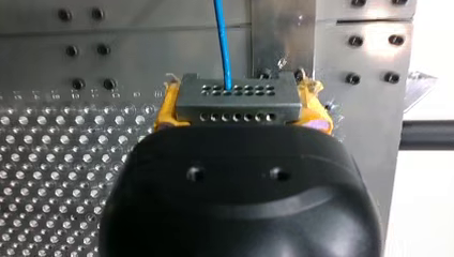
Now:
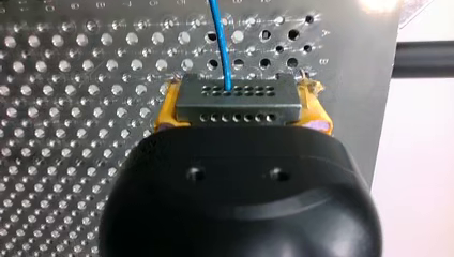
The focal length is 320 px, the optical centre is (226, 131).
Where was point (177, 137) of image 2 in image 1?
on the gripper
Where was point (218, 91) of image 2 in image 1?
on the gripper
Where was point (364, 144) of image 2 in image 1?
[379, 207]
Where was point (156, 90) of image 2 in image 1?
hidden
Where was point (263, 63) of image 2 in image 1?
hidden
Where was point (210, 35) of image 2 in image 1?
hidden
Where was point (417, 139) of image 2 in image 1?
[425, 202]
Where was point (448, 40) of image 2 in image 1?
[447, 117]
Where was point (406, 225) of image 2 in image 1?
out of view
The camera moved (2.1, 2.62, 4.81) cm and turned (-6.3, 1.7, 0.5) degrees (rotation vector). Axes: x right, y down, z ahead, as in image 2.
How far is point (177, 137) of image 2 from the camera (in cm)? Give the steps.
Match in image 1: it moves with the camera, so can't triangulate
Depth: about 9.0 cm
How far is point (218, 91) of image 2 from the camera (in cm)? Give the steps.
Match in image 1: it moves with the camera, so can't triangulate
Depth: about 12.9 cm
